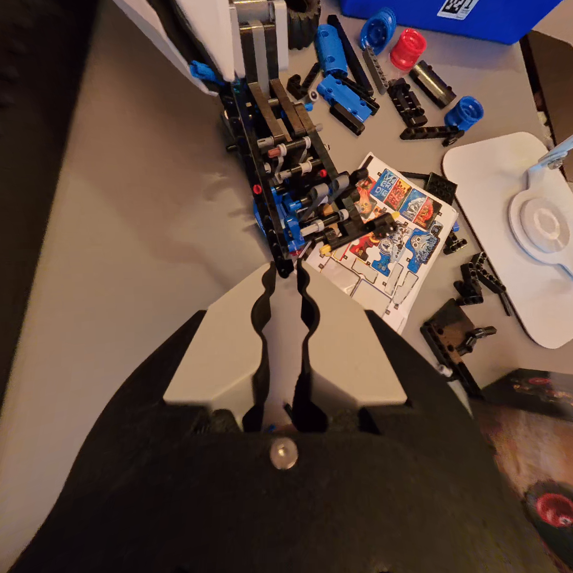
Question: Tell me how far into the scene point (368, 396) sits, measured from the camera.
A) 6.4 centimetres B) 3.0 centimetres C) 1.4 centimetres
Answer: A

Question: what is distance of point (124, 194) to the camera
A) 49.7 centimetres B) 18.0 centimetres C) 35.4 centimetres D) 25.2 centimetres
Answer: B

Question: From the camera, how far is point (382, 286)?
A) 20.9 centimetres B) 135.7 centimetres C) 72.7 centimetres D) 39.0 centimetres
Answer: A

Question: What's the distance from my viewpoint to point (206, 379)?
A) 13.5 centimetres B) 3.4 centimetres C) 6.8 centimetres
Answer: C

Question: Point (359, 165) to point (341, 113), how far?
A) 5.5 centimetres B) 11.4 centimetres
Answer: A

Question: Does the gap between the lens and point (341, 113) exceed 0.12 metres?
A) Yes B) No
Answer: A

